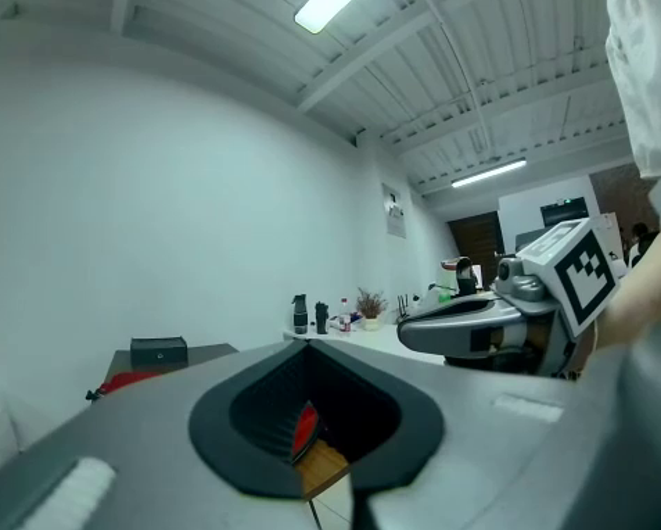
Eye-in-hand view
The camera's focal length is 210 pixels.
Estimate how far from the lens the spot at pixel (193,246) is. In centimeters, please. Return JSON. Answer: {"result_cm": 94}
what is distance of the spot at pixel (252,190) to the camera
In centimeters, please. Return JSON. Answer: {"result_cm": 122}
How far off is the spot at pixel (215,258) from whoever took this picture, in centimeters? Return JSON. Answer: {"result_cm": 102}
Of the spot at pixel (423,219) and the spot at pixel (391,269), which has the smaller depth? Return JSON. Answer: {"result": "spot at pixel (391,269)"}
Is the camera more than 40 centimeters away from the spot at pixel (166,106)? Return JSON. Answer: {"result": true}
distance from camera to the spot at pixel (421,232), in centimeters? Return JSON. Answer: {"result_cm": 344}
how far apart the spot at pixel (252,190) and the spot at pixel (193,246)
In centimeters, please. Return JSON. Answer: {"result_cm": 53}
